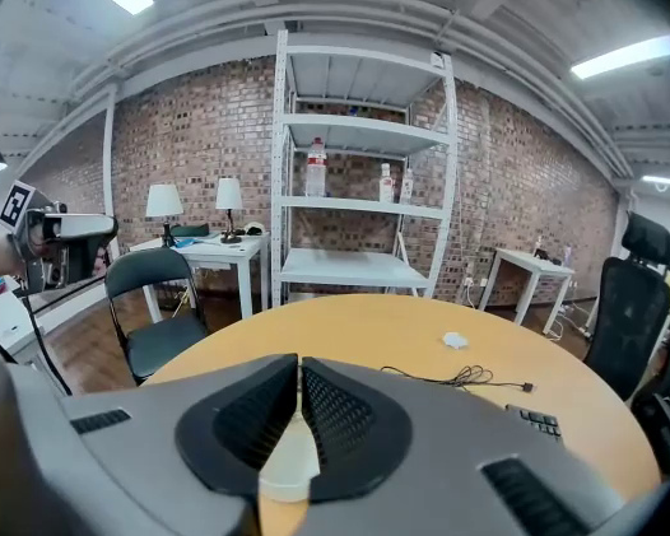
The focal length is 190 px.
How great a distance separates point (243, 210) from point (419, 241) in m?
1.531

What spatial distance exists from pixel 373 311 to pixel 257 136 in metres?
1.553

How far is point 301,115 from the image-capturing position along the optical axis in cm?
74.5

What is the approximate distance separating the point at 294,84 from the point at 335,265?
125.7cm

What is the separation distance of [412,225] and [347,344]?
146.2 centimetres

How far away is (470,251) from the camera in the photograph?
66.52 inches

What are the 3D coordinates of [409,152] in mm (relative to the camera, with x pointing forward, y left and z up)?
(1203, -538, 795)

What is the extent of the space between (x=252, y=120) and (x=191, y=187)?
31.64 inches

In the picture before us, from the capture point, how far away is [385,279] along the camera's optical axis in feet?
3.516

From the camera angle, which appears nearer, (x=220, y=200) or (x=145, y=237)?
(x=220, y=200)

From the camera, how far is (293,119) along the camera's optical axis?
746mm

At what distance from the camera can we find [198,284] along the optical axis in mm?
1687

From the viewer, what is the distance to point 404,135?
851mm

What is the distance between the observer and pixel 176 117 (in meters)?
1.107

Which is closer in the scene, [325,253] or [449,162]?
[449,162]

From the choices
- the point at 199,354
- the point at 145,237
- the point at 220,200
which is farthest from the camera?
the point at 145,237

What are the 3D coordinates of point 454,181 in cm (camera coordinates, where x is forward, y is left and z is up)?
(93.0, -65.5, 45.7)

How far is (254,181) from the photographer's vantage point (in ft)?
4.555

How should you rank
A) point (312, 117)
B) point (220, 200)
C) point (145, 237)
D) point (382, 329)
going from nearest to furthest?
point (382, 329) < point (312, 117) < point (220, 200) < point (145, 237)

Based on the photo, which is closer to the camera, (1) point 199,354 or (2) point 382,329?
(1) point 199,354

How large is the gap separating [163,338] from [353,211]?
150.2 centimetres

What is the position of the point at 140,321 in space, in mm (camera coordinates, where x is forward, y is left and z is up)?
(1206, 1750, -516)

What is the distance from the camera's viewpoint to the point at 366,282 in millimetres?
1054
